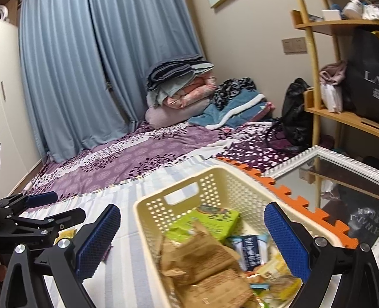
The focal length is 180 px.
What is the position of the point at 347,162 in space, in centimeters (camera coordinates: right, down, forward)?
(46.9, 2.5, 38.6)

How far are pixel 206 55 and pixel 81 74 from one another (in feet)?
4.110

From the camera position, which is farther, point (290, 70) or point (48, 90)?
point (48, 90)

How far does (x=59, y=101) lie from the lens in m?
1.293

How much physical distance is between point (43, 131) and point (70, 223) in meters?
1.727

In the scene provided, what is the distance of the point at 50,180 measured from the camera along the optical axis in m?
1.072

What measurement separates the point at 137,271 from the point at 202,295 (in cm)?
17.8

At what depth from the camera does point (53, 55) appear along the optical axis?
1.128 m

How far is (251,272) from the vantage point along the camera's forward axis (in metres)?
0.199

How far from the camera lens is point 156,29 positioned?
57.63 inches

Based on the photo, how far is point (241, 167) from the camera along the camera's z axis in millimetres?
544

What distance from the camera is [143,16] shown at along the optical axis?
4.512ft

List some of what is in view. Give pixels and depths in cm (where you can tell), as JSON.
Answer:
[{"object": "white-framed mirror", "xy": [348, 176]}, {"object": "blue-and-white packet", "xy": [248, 250], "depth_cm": 22.8}, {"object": "green snack pack", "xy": [208, 219], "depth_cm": 29.9}]

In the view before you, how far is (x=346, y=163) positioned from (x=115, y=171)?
1.055 m

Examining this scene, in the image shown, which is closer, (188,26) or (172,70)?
(172,70)

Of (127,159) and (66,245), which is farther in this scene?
(127,159)

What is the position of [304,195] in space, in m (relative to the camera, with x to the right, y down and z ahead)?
(0.277, 0.100, 0.364)

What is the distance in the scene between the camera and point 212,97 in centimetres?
143.0
